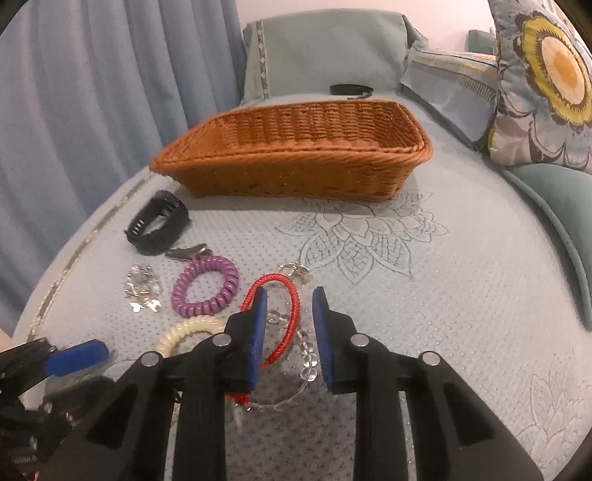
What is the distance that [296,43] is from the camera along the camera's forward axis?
811 mm

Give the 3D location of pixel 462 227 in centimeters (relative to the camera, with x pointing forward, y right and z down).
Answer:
(17.8, 15.2, -1.1)

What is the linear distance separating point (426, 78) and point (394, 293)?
2.662 ft

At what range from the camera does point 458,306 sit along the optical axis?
0.414 ft

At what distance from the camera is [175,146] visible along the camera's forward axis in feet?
0.839

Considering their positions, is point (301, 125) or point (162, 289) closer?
point (162, 289)

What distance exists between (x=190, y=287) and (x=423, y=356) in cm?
16.0

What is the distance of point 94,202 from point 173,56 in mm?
561

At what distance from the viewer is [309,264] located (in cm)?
16.9

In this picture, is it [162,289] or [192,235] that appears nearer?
[162,289]

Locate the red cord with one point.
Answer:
[293,296]

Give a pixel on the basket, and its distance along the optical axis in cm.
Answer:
(291, 153), 16.9 cm

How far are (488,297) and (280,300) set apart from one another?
15.1cm

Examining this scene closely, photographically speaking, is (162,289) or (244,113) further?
(244,113)

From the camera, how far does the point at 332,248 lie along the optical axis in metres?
0.178

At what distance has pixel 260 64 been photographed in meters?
0.888

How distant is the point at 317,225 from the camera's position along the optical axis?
199 mm

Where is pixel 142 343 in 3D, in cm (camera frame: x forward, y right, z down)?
(13.4, -11.1, 7.5)

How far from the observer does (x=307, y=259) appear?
0.568 feet
